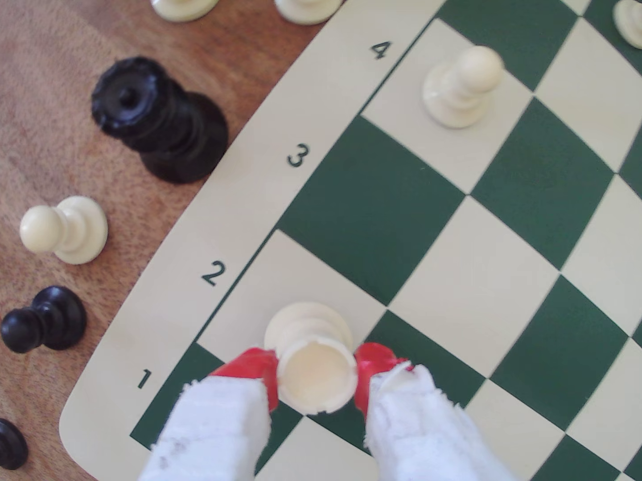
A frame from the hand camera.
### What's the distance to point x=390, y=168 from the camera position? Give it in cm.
~14.0 centimeters

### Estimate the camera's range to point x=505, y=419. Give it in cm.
~14.3 centimeters

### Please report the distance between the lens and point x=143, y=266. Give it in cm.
~14.1 centimeters

